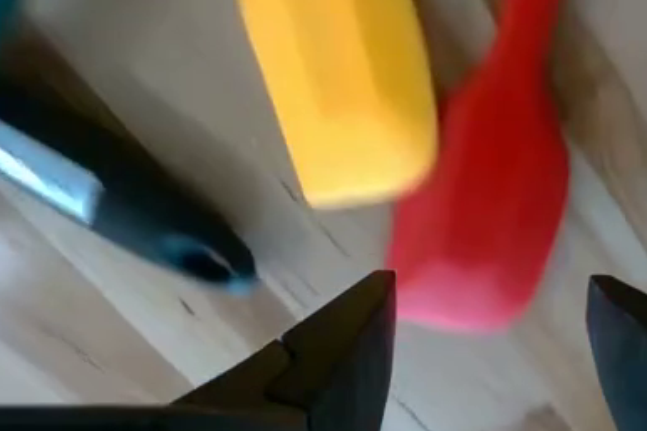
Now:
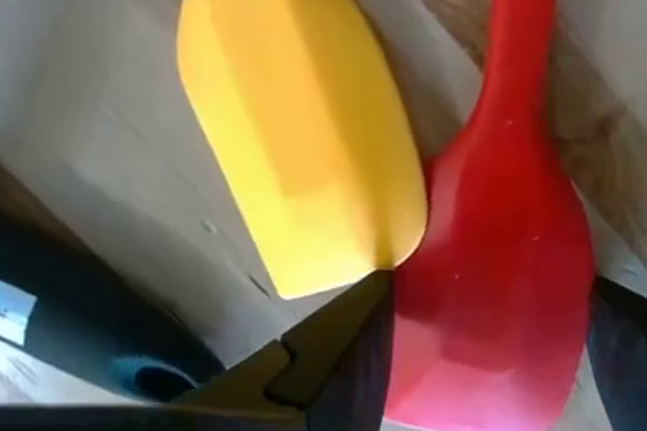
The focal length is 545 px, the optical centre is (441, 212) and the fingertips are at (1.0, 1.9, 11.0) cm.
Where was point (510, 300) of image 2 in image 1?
[497, 216]
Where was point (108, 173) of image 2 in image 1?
[164, 81]
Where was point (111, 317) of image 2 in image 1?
[163, 205]
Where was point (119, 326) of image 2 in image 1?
[170, 212]
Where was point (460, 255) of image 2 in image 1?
[462, 179]
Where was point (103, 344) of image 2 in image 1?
[152, 225]
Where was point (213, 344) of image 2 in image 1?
[244, 236]
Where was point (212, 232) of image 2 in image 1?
[253, 143]
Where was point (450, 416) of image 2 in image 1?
[438, 308]
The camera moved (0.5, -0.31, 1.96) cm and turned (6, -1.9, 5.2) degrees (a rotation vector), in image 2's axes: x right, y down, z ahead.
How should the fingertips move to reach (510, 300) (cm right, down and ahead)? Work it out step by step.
Match in image 1: (497, 216)
Lens distortion: small
Without the rotation = (497, 216) rotated by (-6, 1.9, -5.2) degrees = (518, 267)
Parallax in y = 267 - 300 = -33 px
Pixels from centre = 267 - 212 = 55 px
Depth = (focal length * move down - pixels from centre * move ahead) / parallax = (545 * (-0.31) - 55 * 1.96) / (-33) = (-168.95 - 107.8) / (-33) = -276.75 / (-33) = 8.4 cm
Right of the camera = (x - centre x) * depth / focal length = (510 - 441) * 8.4 / 545 = 1.1 cm
Down from the camera = (y - centre y) * depth / focal length = (300 - 212) * 8.4 / 545 = 1.4 cm
From the fingertips = (right, down, depth) - fingertips = (1.1, 1.4, 8.4) - (1.0, 1.9, 11.0) = (0.1, -0.5, -2.6) cm
Would the fingertips close on that exact spot? maybe
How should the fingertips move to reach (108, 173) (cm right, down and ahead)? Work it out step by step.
Match in image 1: (164, 81)
Lens distortion: small
Without the rotation = (164, 81) rotated by (-6, 1.9, -5.2) degrees = (183, 165)
Parallax in x = 183 - 108 = 75 px
Pixels from centre = 183 - 441 = -258 px
Depth = (focal length * move right - pixels from centre * move ahead) / parallax = (545 * 0.5 - (-258) * 1.96) / 75 = (272.5 - (-505.68)) / 75 = 778.18 / 75 = 10.4 cm
Right of the camera = (x - centre x) * depth / focal length = (108 - 441) * 10.4 / 545 = -6.4 cm
Down from the camera = (y - centre y) * depth / focal length = (173 - 212) * 10.4 / 545 = -0.7 cm
From the fingertips = (right, down, depth) - fingertips = (-6.4, -0.7, 10.4) - (1.0, 1.9, 11.0) = (-7.4, -2.6, -0.6) cm
Would the fingertips close on that exact spot? no
